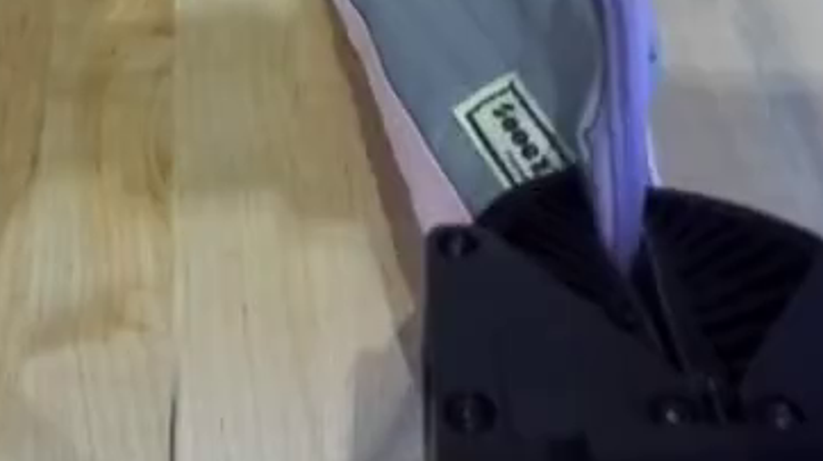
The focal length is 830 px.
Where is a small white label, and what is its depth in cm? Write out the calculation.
Pixel: (514, 128)
Edge pixels: (480, 156), (541, 113)
Size in the image = sqrt((541 - 480)**2 + (156 - 113)**2) = 75 px
Real size ~ 1.8 cm
Distance from the camera = focal length * real size / size in the image = 830 * 1.8 / 75 = 19.9 cm
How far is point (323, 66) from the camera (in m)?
0.32
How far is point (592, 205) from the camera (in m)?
0.18
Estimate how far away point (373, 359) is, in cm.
26.3
